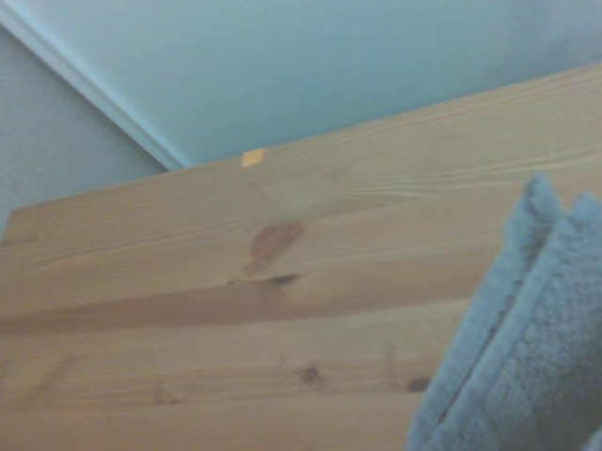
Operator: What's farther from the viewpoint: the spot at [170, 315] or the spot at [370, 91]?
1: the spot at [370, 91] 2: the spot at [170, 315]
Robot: 1: the spot at [370, 91]
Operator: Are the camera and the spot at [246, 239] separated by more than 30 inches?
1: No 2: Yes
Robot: 1: No
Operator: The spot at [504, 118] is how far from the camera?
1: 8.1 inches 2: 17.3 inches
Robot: 2: 17.3 inches
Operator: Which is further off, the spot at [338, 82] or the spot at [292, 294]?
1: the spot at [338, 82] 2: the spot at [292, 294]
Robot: 1: the spot at [338, 82]
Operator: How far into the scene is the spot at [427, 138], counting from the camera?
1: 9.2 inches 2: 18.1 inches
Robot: 2: 18.1 inches
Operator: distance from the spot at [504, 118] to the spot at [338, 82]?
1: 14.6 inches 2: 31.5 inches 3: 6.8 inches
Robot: 1: 14.6 inches
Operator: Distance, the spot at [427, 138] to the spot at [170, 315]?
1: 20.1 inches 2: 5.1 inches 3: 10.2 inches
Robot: 3: 10.2 inches
